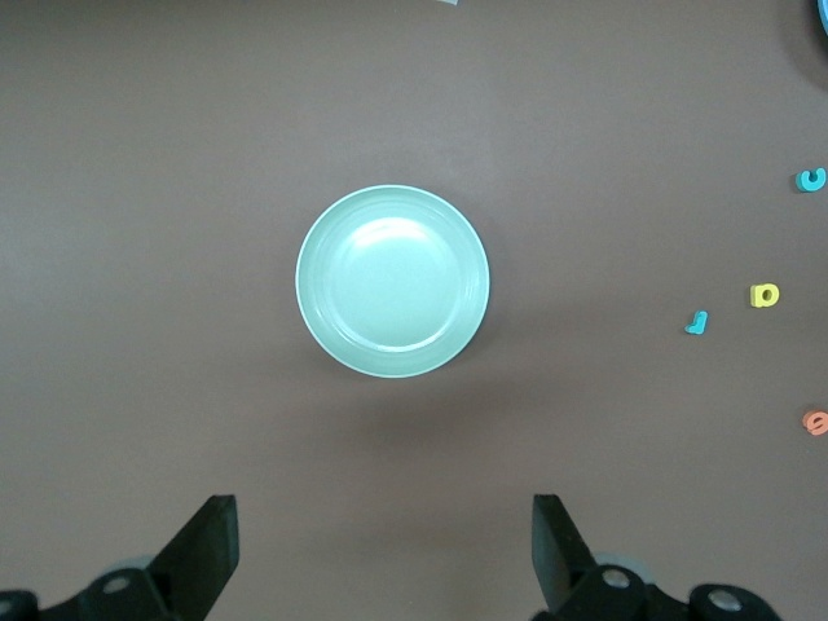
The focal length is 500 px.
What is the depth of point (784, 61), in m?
0.49
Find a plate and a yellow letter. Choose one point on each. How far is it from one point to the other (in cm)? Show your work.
Plate: at (392, 265), depth ≈ 52.4 cm
Yellow letter: at (763, 294), depth ≈ 53.0 cm
Gap in the image plane ≈ 39.7 cm
Depth gap = 53.0 − 52.4 = 0.6 cm
Straight-line distance = √(gap in the image plane² + depth gap²) = √(39.7² + 0.6²) = 39.7 cm
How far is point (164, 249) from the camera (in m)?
0.53
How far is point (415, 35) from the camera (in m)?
0.50
